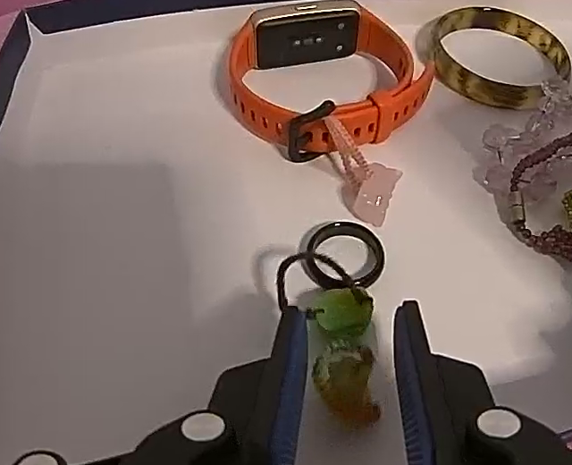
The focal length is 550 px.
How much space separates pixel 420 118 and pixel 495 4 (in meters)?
0.08

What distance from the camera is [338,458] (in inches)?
4.90

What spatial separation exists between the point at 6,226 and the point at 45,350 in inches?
1.76

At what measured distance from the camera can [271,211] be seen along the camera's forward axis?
0.549 ft

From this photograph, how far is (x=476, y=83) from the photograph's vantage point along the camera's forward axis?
19.0cm

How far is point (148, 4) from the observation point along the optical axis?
0.662 ft

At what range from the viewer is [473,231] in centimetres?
16.1

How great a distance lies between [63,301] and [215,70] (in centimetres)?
10.6

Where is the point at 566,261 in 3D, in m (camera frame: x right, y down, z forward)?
(0.085, 0.010, 0.153)

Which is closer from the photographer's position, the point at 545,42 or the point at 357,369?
the point at 357,369

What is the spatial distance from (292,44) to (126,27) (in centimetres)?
6.9

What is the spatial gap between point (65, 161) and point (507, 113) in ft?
0.53

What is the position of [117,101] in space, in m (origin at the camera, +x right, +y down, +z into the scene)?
(-0.064, -0.048, 0.197)

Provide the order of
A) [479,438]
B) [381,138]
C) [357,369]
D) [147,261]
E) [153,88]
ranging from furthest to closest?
[153,88]
[381,138]
[147,261]
[357,369]
[479,438]

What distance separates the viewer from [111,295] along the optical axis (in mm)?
151

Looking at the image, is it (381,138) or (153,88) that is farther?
(153,88)

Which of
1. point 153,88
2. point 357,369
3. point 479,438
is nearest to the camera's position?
point 479,438

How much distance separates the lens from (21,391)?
0.13 meters

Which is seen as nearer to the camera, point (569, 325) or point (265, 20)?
point (569, 325)

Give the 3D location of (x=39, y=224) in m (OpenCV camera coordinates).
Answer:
(-0.080, -0.001, 0.165)

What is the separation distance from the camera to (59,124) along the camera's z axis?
0.19 metres

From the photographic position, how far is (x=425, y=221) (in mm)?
164

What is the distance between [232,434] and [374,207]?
97 millimetres
